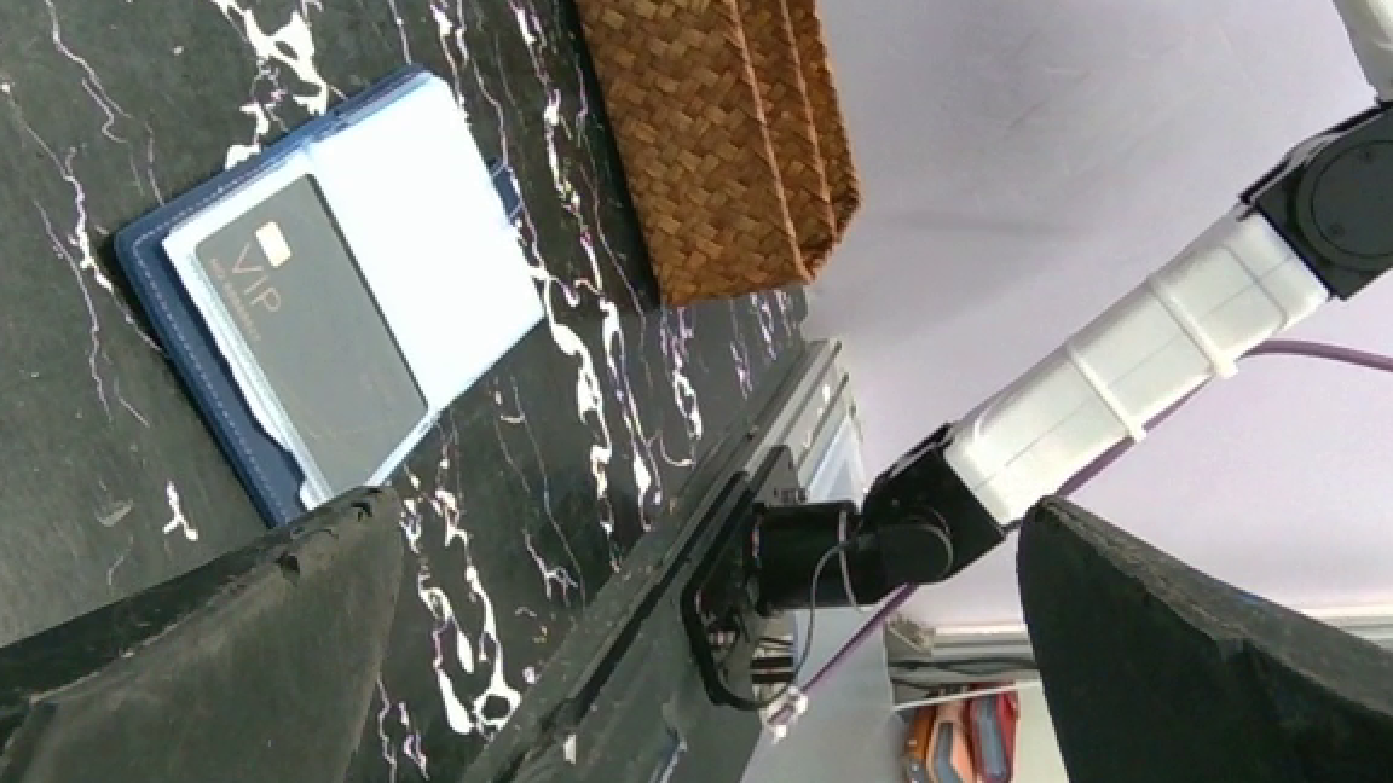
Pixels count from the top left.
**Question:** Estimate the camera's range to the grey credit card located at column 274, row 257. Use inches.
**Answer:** About 11.4 inches from the camera.

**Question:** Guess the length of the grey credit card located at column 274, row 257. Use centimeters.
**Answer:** About 8.4 centimeters, I think.

